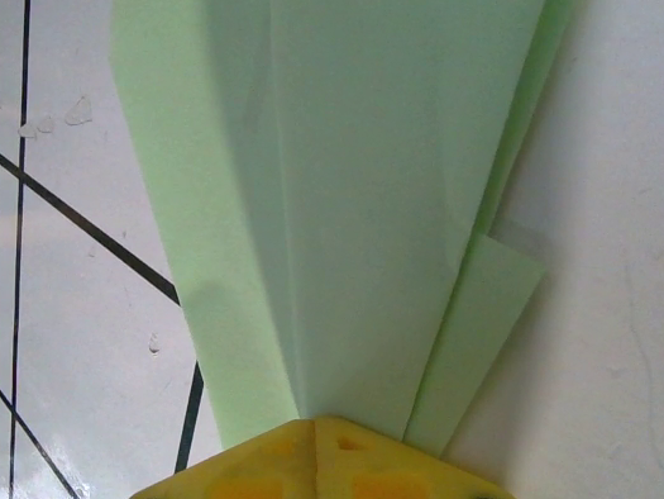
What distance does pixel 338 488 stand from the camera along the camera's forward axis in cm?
6.6

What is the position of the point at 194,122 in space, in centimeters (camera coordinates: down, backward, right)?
(-2.5, -9.9, -2.8)

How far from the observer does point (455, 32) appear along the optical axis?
66 mm

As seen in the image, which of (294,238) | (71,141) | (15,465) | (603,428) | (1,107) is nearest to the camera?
(603,428)

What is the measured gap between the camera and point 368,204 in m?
0.077

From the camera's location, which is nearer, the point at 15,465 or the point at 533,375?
the point at 533,375

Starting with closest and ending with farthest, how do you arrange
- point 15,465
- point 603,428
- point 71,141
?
point 603,428, point 71,141, point 15,465

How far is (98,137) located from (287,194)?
0.237ft

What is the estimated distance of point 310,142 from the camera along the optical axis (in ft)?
0.264

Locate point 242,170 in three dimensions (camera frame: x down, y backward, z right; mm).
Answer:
(-15, -93, -17)

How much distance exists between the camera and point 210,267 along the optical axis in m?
0.103

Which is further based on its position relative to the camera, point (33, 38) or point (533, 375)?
point (33, 38)

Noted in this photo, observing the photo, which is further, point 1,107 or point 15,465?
point 15,465

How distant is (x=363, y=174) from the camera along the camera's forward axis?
76 mm

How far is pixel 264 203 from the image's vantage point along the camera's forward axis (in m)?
0.090

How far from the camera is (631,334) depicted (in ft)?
0.204

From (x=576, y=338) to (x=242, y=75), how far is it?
0.068 m

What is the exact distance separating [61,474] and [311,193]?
159 millimetres

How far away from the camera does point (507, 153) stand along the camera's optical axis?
68mm

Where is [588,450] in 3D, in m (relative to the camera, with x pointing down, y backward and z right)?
(0.027, -0.067, 0.034)

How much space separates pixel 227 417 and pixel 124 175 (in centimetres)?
6.5

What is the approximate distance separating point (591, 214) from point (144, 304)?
0.103 m

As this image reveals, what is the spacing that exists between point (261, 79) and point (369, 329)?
0.046 metres
